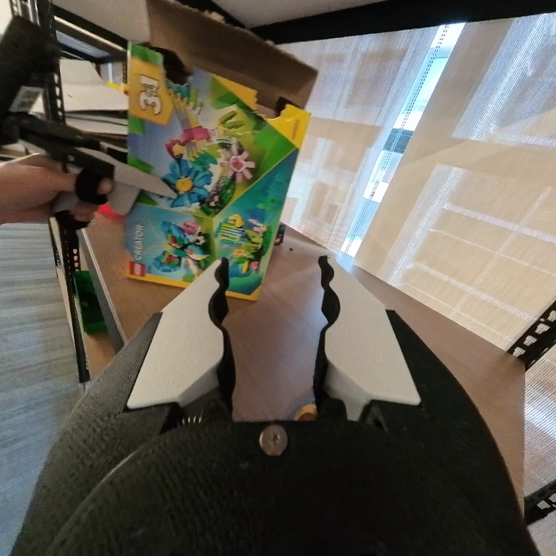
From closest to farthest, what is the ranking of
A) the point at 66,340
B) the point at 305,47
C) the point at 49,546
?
the point at 49,546 < the point at 305,47 < the point at 66,340

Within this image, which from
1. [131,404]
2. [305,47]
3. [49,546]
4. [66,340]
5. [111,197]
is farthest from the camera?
[66,340]

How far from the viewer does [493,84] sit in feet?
1.485

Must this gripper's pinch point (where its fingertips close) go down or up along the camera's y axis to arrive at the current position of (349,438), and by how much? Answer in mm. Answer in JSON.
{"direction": "down", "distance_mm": 48}

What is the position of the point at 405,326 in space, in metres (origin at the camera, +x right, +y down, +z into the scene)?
(0.046, 0.017, 0.084)

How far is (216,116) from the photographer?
0.251 meters

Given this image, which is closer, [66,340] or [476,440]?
[476,440]

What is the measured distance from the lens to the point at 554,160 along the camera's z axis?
0.409 meters

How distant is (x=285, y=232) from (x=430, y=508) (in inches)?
30.38

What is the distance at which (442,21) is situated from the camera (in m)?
0.488

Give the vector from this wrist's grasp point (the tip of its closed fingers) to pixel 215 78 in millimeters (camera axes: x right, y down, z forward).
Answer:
(-61, -187, 80)

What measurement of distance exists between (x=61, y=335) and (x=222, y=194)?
1884mm

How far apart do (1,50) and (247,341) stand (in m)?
0.354

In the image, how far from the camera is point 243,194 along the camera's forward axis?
0.964ft

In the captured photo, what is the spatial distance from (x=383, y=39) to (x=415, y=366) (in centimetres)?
82.7

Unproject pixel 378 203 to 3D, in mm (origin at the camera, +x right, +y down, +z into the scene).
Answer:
(275, -204, 637)

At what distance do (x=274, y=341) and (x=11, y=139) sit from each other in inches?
13.98

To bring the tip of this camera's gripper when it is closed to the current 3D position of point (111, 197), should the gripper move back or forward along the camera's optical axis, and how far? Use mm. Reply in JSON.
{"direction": "forward", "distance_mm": 120}

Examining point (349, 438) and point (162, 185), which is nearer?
point (349, 438)

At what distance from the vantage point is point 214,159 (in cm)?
27.1

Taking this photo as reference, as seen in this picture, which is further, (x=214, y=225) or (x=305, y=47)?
(x=305, y=47)

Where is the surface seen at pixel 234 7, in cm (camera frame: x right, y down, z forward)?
(-14.4, -89.9, 77.5)

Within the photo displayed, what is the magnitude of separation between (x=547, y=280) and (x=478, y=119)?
34.1cm

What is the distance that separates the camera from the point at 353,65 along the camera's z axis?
0.638 metres

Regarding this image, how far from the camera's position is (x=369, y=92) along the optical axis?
0.617 m

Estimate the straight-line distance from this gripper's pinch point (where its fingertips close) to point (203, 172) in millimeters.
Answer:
189

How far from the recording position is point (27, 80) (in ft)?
0.714
